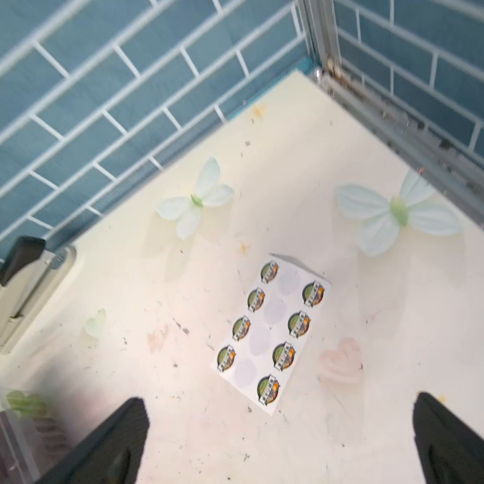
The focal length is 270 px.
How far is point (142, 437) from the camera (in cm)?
9.2
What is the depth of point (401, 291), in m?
0.240
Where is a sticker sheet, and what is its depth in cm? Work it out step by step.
Location: (261, 348)
Endpoints: (237, 313), (303, 347)
Size in pixels = √((303 - 237)² + (347 - 313)²) = 74 px
True size ≈ 7.5 cm
Distance from the camera = focal length × true size / size in pixels = 270 × 7.5 / 74 = 27.4 cm
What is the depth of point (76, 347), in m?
0.343
